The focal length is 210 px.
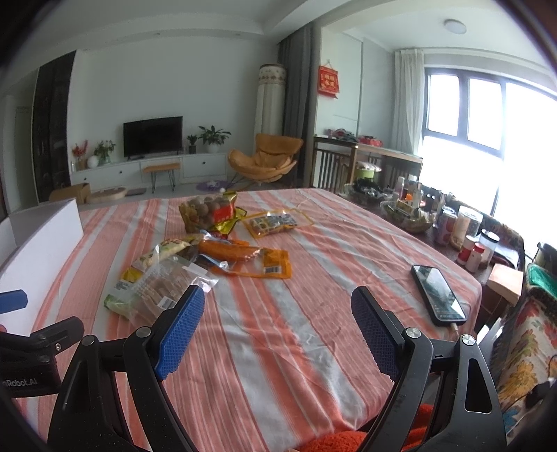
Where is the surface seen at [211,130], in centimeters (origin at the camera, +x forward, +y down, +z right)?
(269.0, -139.1, -90.6)

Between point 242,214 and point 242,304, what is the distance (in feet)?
1.011

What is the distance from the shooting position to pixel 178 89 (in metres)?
2.287

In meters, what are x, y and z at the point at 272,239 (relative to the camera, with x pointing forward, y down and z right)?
(0.468, 0.019, -0.009)

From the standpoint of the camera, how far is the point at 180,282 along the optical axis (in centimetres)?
26.5

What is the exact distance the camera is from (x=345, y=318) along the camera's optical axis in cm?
27.0

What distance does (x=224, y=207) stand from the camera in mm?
462

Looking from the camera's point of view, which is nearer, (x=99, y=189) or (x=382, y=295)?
(x=382, y=295)

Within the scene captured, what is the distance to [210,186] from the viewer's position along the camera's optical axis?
8.338ft

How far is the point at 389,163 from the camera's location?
2921 millimetres

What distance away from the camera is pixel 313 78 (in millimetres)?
2136

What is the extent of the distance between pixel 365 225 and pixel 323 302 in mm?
349

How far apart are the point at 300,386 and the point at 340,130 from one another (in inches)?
110.89

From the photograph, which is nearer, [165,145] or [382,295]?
[382,295]

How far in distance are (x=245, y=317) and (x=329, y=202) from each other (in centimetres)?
55.7

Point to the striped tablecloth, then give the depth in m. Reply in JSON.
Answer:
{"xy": [278, 347], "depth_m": 0.225}

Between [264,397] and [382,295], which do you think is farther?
[382,295]

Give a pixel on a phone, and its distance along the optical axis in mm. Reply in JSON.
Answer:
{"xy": [438, 293], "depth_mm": 293}

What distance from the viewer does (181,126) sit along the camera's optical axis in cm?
250.0
